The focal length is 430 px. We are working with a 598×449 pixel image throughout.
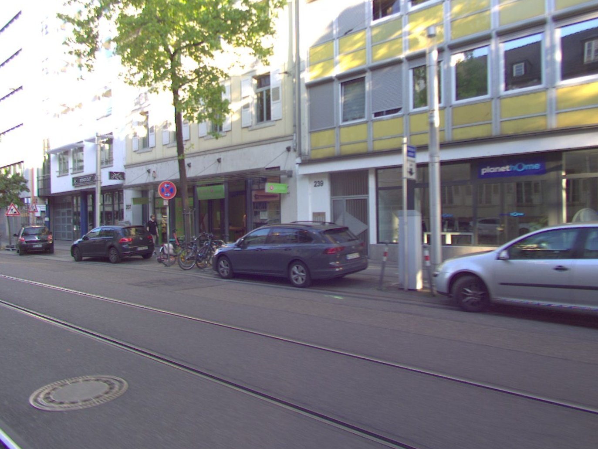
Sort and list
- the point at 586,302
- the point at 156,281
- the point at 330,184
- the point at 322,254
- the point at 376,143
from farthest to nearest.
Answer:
the point at 330,184
the point at 376,143
the point at 156,281
the point at 322,254
the point at 586,302

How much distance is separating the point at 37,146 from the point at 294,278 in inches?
1299

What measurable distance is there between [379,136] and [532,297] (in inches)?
343

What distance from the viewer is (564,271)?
6.48 metres

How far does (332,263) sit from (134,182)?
1771 centimetres

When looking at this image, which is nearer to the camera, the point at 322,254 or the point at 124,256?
the point at 322,254

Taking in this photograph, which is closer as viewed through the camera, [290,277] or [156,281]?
[290,277]

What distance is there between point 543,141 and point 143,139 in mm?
19843

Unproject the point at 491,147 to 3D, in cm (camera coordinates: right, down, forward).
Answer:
(525, -204, 1218)

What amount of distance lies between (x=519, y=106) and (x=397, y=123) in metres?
3.50

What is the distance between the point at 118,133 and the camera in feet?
82.5

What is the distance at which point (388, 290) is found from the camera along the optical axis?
9.60 metres

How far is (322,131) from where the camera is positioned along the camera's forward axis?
16032 mm

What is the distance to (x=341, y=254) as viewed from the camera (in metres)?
9.75

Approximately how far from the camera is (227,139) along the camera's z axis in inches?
762

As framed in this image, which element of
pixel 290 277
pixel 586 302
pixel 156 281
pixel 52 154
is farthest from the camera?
pixel 52 154

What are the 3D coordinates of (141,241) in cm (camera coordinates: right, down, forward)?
(-628, 67, 1693)

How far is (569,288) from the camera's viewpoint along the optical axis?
21.3 feet

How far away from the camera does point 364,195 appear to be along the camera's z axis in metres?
18.0

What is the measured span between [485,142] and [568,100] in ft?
6.81

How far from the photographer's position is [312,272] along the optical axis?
988cm

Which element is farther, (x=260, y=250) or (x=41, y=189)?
(x=41, y=189)

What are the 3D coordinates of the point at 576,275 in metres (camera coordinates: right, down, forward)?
(3.87, 0.69, 6.36)
